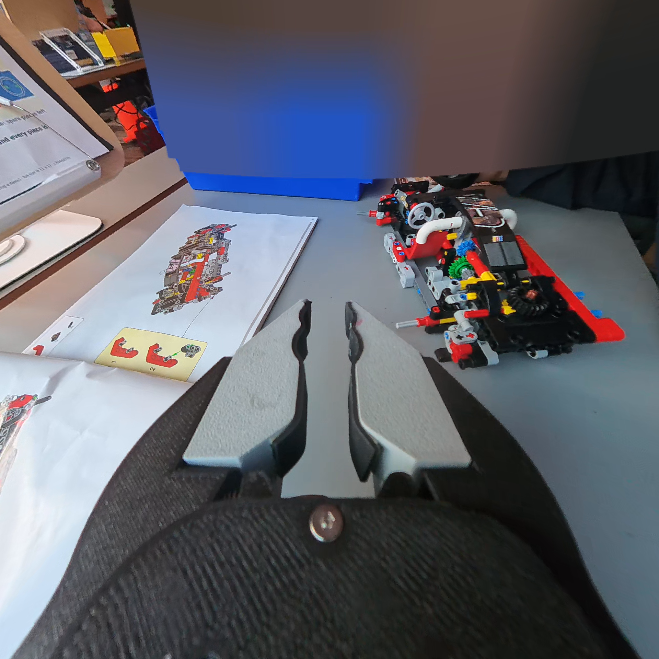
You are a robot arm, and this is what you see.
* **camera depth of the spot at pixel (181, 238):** 33.6 cm
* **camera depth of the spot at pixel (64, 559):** 12.0 cm
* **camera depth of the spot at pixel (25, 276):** 31.6 cm
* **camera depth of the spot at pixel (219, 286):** 27.1 cm
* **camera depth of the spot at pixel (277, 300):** 25.9 cm
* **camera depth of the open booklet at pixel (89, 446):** 15.1 cm
